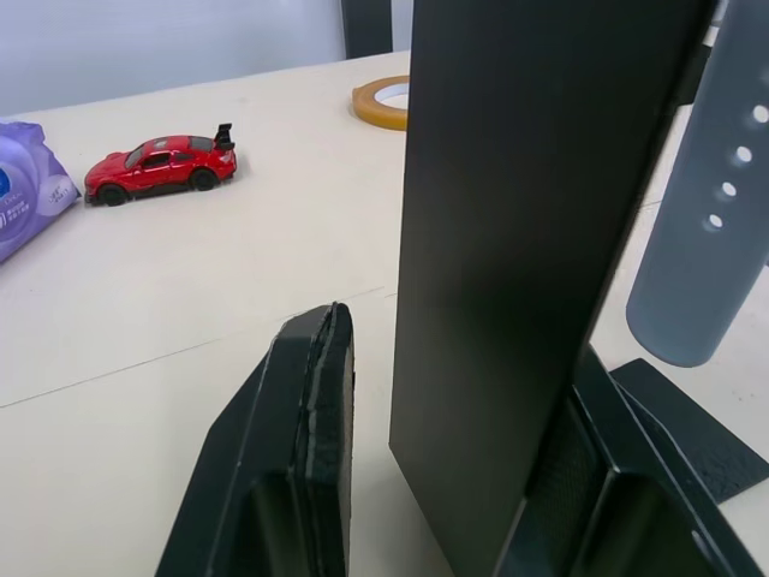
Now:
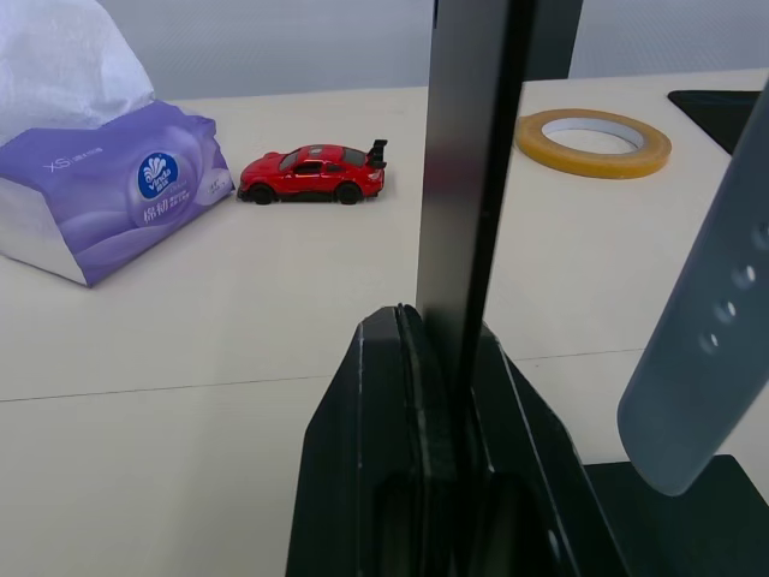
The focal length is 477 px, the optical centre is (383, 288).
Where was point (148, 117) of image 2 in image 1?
out of view
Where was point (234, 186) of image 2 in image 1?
[80, 193]
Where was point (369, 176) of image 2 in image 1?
[220, 159]
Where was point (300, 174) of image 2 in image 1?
[150, 168]
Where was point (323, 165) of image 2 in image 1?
[172, 155]
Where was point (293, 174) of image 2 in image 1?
[142, 169]
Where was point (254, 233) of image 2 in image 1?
[112, 233]
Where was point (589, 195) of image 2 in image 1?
hidden
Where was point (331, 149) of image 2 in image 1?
[176, 140]
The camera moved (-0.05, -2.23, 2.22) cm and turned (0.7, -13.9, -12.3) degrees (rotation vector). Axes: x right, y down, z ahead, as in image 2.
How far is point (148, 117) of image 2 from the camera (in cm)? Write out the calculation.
Same point in image 1: out of view, so can't triangulate
Estimated depth ≈ 29.0 cm
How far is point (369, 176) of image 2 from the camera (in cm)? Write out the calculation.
Same point in image 1: (220, 159)
Lens distortion: small
Corrected for the turn = (220, 159) rotated by (-0.7, 13.9, 12.3) degrees = (370, 152)
Parallax in y = 152 − 176 = -24 px
Pixels from centre = 152 − 288 = -136 px
Depth = (focal length × move down − pixels from centre × move ahead) ÷ parallax = (477 × (-2.23) − (-136) × 2.22) ÷ (-24) = (-1063.71 − (-301.92)) ÷ (-24) = -761.79 ÷ (-24) = 31.7 cm
